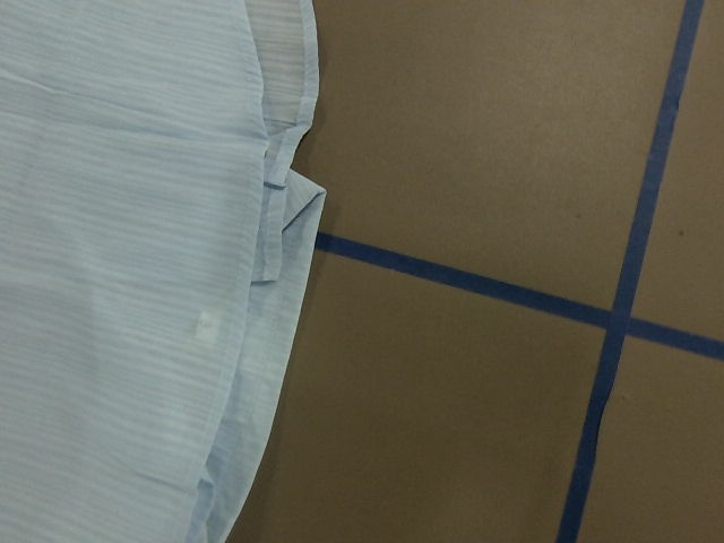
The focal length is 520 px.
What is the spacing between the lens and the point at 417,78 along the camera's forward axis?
11.75 inches

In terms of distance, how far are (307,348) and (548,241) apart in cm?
14.3

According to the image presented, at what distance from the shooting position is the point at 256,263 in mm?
285

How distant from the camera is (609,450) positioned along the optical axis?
0.878 ft

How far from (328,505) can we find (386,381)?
0.069 m

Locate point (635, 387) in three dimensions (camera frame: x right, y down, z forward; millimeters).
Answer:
(141, 61, 271)

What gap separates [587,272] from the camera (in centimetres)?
28.1

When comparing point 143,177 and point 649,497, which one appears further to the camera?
point 143,177

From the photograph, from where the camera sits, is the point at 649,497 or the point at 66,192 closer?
the point at 649,497

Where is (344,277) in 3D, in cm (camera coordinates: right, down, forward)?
(-1.0, 0.4, 28.5)

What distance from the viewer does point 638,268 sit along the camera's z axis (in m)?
0.280

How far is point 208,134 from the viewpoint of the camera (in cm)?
29.8

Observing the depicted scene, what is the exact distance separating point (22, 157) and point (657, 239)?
360mm

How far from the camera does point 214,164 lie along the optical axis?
0.965 feet

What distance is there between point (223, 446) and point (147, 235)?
0.400 ft

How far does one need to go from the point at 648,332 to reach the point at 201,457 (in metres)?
0.244

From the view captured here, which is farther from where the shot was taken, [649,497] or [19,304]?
[19,304]

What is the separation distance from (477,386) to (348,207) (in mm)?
119

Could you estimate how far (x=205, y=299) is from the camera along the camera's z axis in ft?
0.933

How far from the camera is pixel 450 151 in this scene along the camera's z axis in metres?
0.293

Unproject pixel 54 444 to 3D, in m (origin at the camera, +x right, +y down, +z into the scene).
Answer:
(-0.166, 0.094, 0.280)
